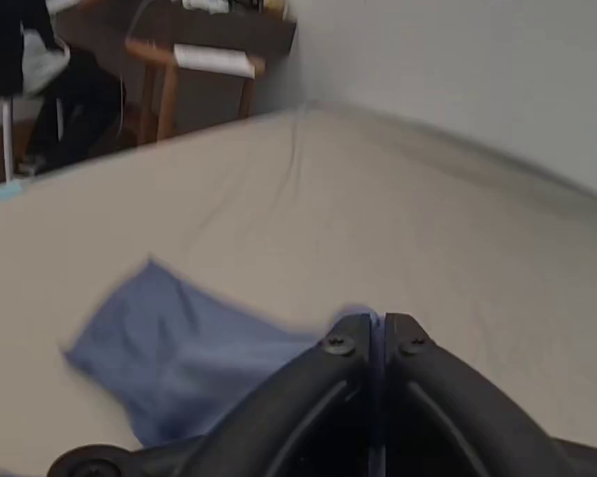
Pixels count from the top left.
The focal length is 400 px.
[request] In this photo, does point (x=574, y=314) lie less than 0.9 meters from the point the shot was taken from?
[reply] yes
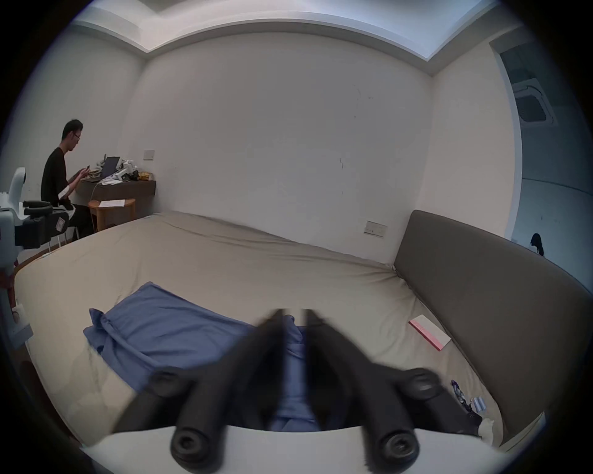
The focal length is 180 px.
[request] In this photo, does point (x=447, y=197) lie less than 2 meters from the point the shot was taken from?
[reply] yes
